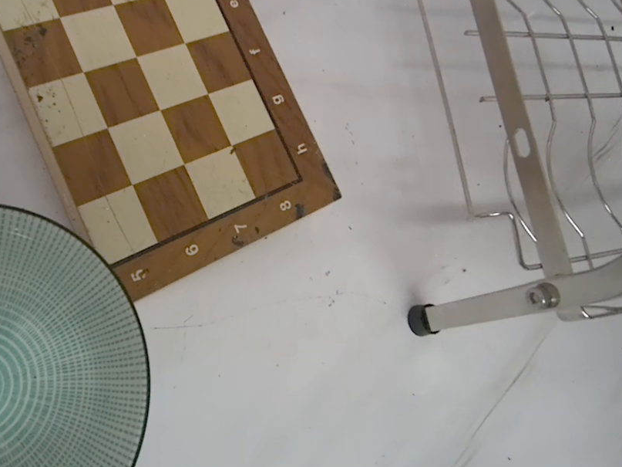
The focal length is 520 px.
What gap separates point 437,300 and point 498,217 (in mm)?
76

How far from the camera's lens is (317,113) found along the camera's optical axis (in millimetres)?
307

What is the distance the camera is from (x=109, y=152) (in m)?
0.21

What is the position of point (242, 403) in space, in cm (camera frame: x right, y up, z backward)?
(-3.4, -7.5, -24.7)

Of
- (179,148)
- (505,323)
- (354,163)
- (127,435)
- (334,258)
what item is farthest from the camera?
(505,323)

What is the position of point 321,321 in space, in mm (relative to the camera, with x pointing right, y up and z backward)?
(3, -43, -278)

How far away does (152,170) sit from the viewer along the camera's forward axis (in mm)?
217

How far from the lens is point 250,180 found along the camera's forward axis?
240mm

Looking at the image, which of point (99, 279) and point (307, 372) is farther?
point (307, 372)

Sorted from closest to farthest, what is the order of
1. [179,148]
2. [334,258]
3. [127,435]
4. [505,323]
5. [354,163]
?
[127,435], [179,148], [334,258], [354,163], [505,323]

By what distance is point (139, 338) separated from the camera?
173mm

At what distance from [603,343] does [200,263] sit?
0.29 m

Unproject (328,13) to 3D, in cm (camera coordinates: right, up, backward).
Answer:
(0.9, 12.8, -32.8)

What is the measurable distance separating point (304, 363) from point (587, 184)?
0.851ft

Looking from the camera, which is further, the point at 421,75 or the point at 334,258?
the point at 421,75

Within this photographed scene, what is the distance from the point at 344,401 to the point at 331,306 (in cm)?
4.5

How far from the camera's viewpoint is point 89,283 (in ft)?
0.58

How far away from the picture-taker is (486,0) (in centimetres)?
26.1

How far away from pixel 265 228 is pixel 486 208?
17.5 centimetres

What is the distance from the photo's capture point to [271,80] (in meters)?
0.26

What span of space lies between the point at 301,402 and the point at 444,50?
240 mm

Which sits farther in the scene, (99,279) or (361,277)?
(361,277)

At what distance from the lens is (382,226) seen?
1.023 feet
